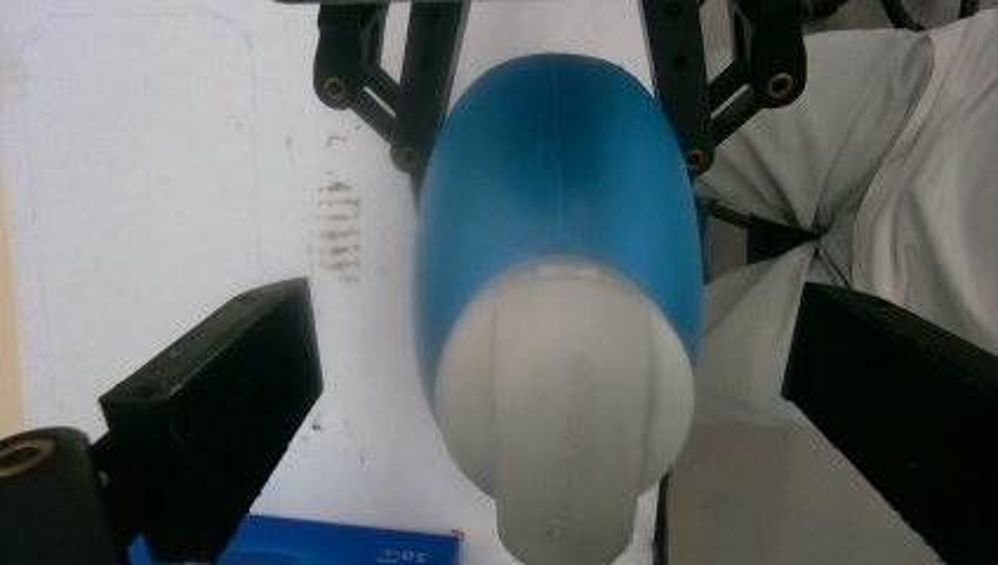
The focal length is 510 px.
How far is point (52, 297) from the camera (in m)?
0.395
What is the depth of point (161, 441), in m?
0.073
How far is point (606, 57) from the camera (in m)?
0.335
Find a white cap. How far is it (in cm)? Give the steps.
Position in the image: (566, 373)
Endpoints: (445, 348), (665, 471)
Apparent span = √((665 - 445)² + (471 - 348)²) = 252 px
Actual span ≈ 2.8 cm
Distance = focal length · actual span / apparent span = 510 · 2.8 / 252 = 5.7 cm
